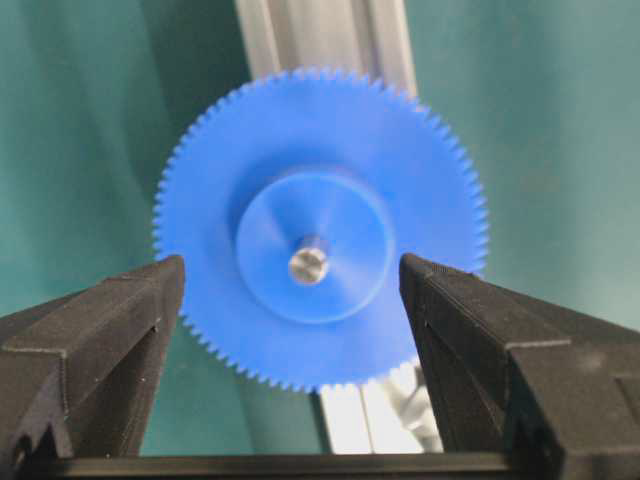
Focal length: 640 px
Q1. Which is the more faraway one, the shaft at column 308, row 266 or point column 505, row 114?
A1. That would be point column 505, row 114.

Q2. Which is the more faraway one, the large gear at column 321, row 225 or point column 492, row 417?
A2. That would be the large gear at column 321, row 225.

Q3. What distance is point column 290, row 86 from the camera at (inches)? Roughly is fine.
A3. About 9 inches.

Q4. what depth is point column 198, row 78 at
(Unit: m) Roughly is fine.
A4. The depth is 0.27 metres.

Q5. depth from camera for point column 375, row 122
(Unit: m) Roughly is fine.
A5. That's 0.22 metres.

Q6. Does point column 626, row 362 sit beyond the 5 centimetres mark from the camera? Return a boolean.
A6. True

